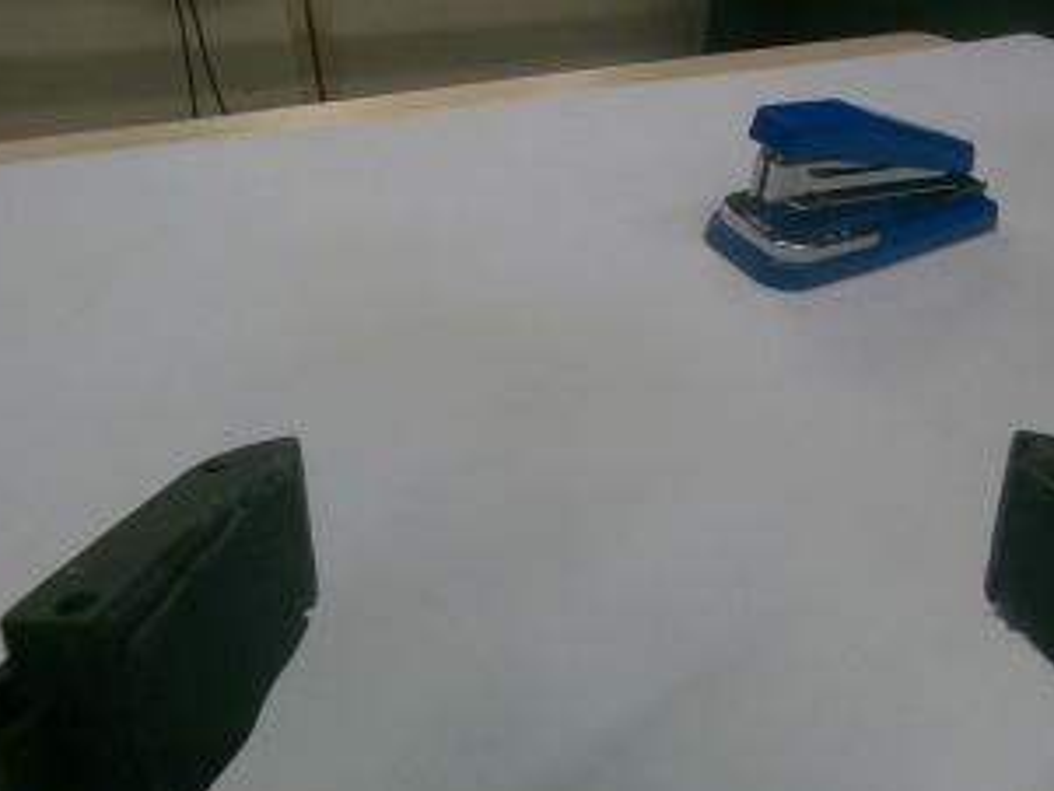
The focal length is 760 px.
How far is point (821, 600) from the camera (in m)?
0.186
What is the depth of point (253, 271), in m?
0.287
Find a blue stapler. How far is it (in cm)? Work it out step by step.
Location: (866, 194)
Endpoints: (710, 221), (965, 142)
Size in the image = √((965 − 710)² + (221 − 142)²) = 267 px
Real size ≈ 11.3 cm
Distance = focal length × real size / size in the image = 760 × 11.3 / 267 = 32.2 cm
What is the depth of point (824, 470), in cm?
22.0
